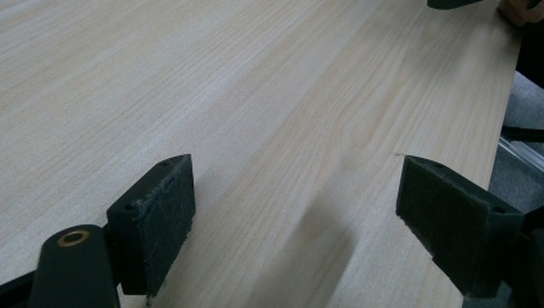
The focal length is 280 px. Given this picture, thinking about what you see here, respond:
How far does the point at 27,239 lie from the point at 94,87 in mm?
61

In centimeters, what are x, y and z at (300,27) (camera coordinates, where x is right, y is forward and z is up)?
(1.7, 16.4, 7.5)

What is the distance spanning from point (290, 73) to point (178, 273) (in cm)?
10.6

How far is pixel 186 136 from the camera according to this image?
0.382ft

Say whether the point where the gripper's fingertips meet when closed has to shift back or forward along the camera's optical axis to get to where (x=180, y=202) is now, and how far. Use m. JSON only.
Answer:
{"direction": "back", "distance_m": 0.034}

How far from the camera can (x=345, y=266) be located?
0.110 meters

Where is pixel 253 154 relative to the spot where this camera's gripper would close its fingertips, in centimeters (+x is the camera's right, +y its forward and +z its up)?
(-1.8, 0.7, 0.7)

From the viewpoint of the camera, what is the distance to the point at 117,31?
0.130 m

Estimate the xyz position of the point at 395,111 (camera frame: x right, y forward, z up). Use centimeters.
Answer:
(6.9, 15.4, 2.4)

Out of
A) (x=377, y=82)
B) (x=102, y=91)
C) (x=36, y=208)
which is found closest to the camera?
(x=36, y=208)

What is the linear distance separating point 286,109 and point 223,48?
46 millimetres

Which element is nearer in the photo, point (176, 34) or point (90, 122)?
point (90, 122)

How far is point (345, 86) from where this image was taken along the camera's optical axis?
15.2 centimetres

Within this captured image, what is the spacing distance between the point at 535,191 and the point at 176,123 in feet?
4.694

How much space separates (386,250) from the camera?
117 mm

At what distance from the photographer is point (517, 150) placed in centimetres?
114.7

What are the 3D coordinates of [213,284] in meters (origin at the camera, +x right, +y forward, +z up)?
(-0.020, 0.096, -0.045)

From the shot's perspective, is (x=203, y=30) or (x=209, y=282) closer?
(x=209, y=282)

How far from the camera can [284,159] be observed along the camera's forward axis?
12.3 centimetres

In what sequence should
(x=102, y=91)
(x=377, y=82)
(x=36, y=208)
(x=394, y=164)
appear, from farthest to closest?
(x=377, y=82)
(x=394, y=164)
(x=102, y=91)
(x=36, y=208)

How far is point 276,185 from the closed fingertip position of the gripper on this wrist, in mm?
10

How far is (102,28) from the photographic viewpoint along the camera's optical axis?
129mm

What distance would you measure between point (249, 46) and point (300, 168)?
0.072 meters

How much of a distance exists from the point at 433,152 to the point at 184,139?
12.7 cm

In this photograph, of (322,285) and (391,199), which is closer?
(322,285)

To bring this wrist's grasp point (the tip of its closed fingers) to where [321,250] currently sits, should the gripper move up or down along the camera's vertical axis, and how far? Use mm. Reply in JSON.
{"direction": "down", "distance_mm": 31}

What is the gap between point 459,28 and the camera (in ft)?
0.684
